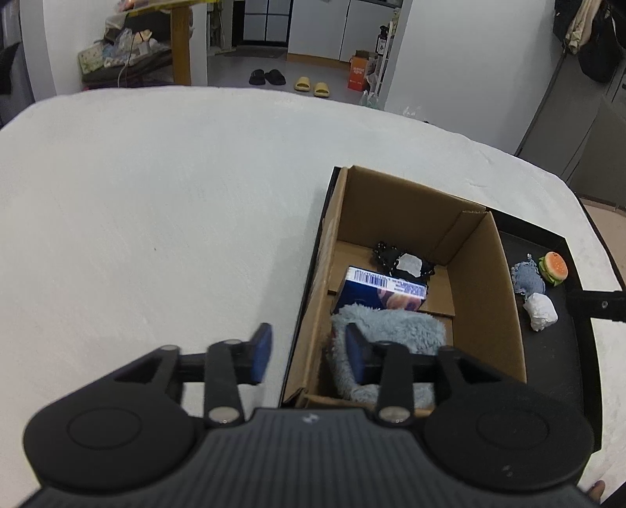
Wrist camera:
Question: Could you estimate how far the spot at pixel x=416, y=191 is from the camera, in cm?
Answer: 25.1cm

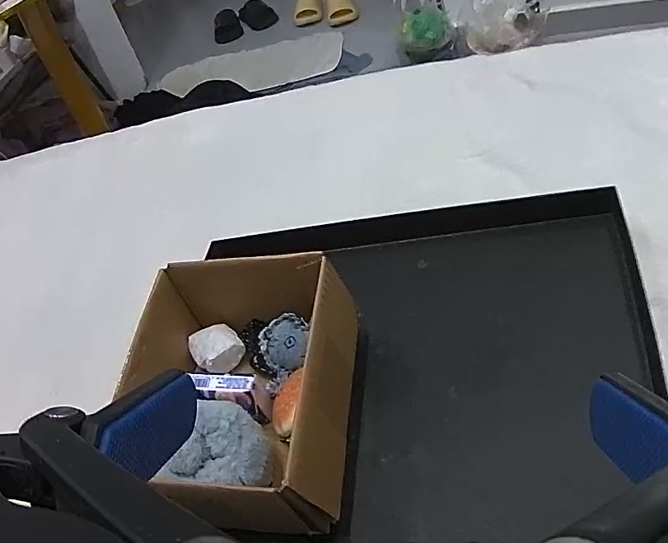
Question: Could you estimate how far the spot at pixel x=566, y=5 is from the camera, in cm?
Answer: 160.9cm

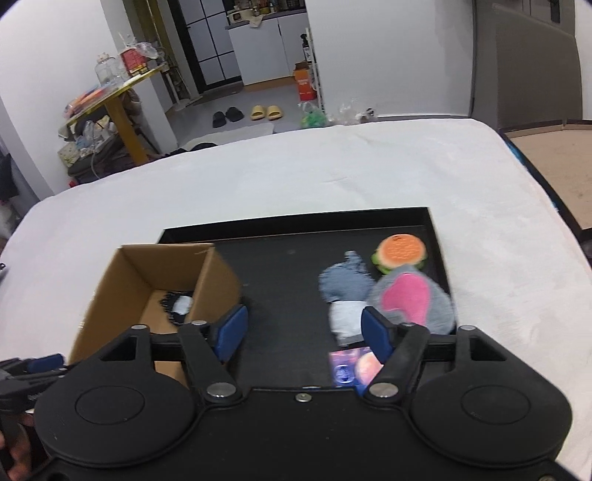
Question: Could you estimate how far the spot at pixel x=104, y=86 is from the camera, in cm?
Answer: 85.0cm

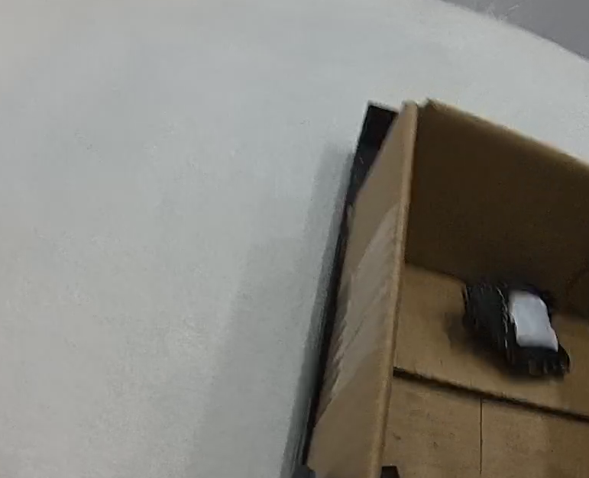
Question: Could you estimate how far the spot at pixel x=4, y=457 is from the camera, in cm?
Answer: 19.8cm

